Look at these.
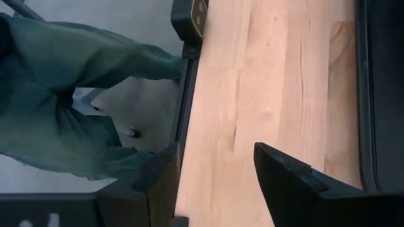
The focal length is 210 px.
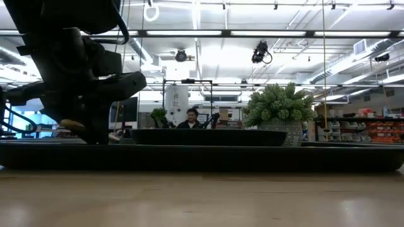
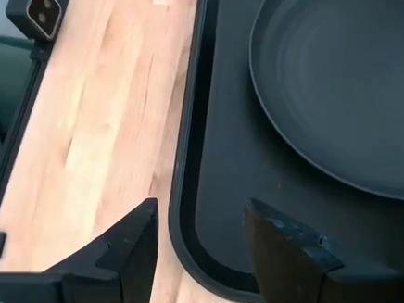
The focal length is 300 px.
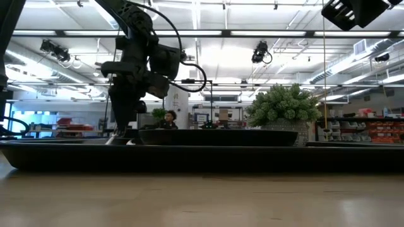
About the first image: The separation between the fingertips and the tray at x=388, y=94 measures 20.4 cm.
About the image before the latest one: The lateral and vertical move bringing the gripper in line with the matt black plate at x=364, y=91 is 16.2 cm right and 1.7 cm up.
